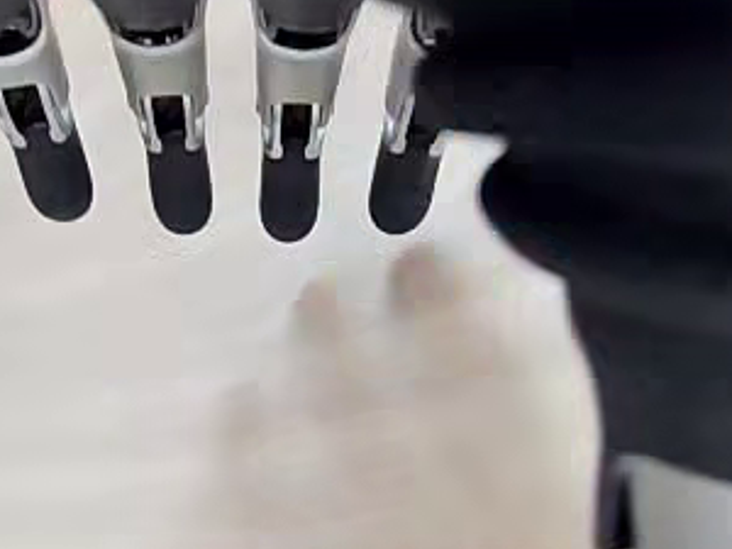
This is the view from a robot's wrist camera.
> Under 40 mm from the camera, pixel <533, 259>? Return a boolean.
false
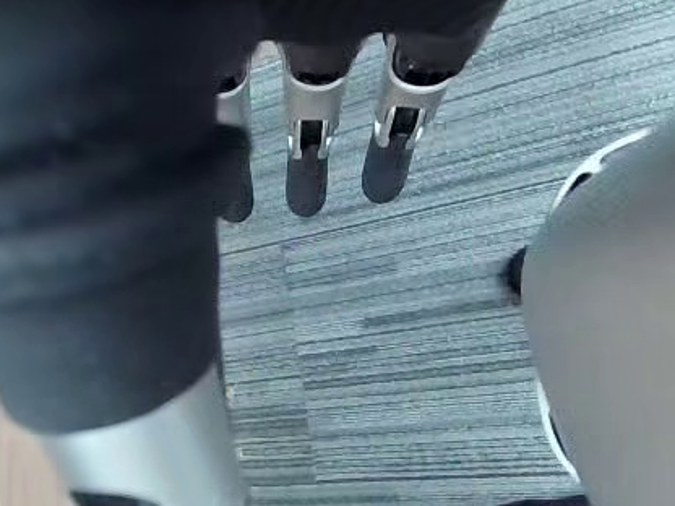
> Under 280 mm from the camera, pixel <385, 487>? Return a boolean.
false
